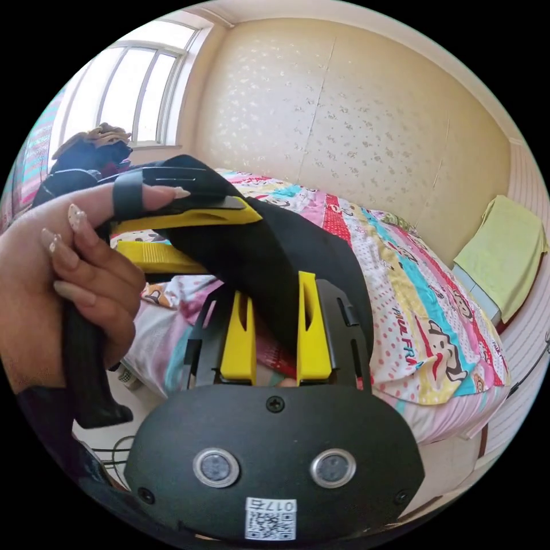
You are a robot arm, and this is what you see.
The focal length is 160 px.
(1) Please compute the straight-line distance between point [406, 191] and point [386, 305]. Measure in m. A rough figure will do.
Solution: 1.8 meters
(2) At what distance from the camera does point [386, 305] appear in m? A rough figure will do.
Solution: 0.3 meters
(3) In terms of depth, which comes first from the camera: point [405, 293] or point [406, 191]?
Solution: point [405, 293]
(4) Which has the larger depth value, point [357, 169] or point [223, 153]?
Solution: point [223, 153]
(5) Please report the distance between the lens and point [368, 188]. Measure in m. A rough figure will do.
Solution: 1.4 meters
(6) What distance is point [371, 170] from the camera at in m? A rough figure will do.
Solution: 1.3 meters
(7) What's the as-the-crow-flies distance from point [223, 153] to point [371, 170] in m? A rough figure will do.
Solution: 1.7 meters
